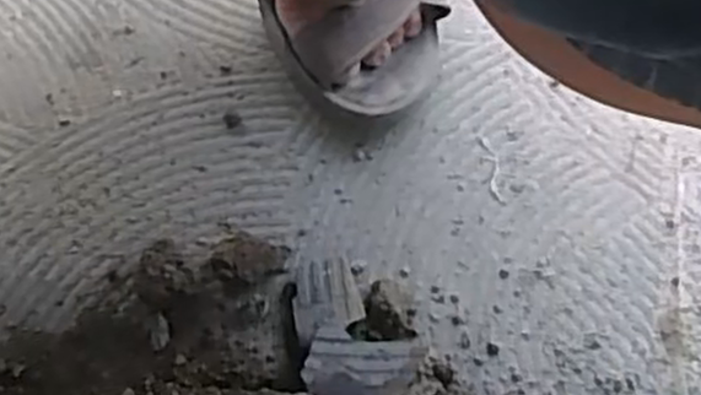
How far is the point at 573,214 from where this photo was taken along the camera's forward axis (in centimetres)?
59.9

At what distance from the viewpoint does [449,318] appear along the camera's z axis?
0.563 metres

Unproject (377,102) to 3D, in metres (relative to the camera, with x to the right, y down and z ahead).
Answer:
(0.016, -0.061, 0.596)

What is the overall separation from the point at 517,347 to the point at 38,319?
290 millimetres

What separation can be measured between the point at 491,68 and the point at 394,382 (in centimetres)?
23.6

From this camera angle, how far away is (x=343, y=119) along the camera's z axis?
612mm

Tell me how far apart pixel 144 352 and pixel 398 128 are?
8.75 inches

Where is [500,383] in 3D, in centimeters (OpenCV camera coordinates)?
(8.8, 11.1, 54.8)

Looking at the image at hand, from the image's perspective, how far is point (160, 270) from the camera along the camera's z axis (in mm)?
533

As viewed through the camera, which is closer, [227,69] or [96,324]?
[96,324]

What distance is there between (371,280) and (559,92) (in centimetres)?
18.8

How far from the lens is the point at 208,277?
1.800ft

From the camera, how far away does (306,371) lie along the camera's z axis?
52.2 cm

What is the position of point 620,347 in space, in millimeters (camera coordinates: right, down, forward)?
(161, 91, 562)

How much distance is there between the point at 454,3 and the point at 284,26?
121 millimetres

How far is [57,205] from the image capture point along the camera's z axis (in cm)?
57.0

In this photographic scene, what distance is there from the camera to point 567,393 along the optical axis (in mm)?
547

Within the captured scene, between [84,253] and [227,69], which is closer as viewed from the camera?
[84,253]

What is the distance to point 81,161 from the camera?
0.585 metres

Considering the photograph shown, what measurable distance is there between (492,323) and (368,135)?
14.6 cm

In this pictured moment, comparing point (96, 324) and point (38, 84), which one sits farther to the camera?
point (38, 84)
